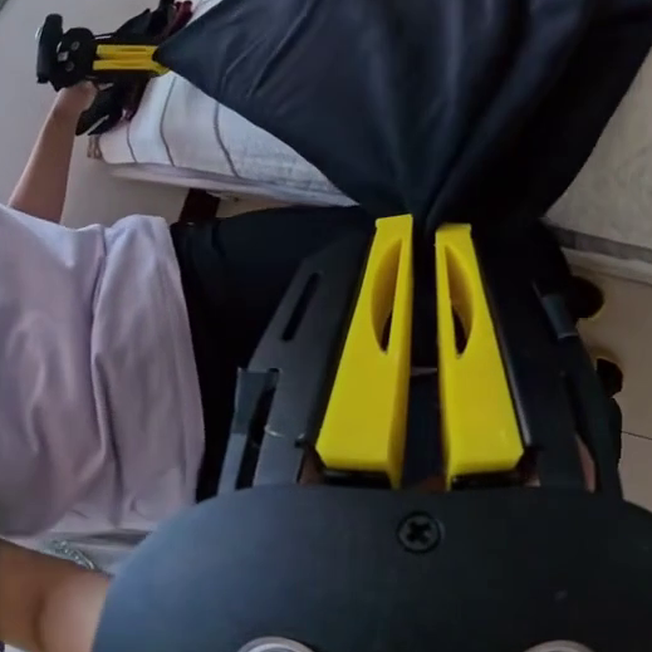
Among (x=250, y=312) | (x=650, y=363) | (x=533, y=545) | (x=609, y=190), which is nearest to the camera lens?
(x=533, y=545)

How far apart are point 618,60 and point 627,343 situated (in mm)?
688

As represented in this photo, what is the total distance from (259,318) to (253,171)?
8.37 inches

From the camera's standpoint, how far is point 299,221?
35.3 cm

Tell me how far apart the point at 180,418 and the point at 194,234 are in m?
0.223

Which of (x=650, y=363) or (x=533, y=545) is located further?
(x=650, y=363)

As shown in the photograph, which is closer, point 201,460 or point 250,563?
point 250,563

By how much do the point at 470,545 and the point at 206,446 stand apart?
1.309 feet

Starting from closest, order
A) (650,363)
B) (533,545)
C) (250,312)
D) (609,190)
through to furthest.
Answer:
1. (533,545)
2. (609,190)
3. (250,312)
4. (650,363)

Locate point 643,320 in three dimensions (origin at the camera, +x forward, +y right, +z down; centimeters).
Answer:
(55.0, 67.5, 1.5)

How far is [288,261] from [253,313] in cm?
7.1

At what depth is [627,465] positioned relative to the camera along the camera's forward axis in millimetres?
575

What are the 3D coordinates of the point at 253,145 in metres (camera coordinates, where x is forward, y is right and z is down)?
(0.414, -0.103, -0.222)

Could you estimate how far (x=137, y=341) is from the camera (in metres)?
0.364

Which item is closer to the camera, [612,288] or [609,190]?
[609,190]

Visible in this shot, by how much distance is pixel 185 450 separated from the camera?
38.1 centimetres

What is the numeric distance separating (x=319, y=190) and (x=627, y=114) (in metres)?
0.313

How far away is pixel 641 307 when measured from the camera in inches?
21.76

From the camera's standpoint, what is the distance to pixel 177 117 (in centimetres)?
51.8

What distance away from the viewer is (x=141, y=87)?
2.048ft

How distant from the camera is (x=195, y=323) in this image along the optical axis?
0.405 meters

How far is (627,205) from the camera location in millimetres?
180

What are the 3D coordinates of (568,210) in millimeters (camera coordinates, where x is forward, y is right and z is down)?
(222, 190, -90)
